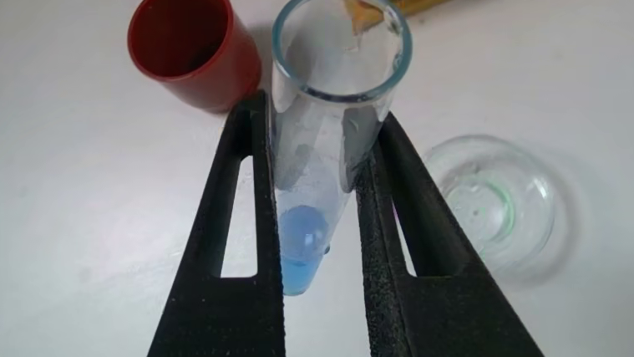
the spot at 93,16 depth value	0.503 m
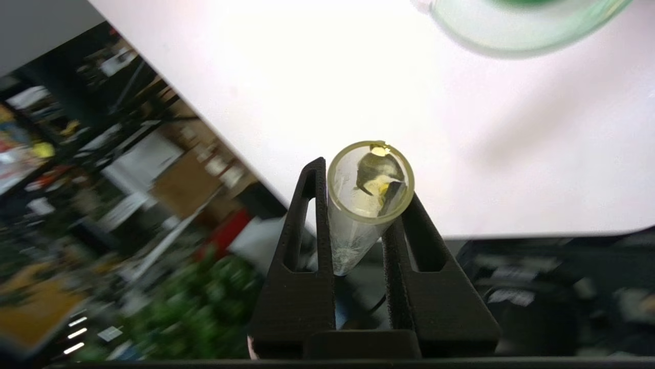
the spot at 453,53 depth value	0.217 m
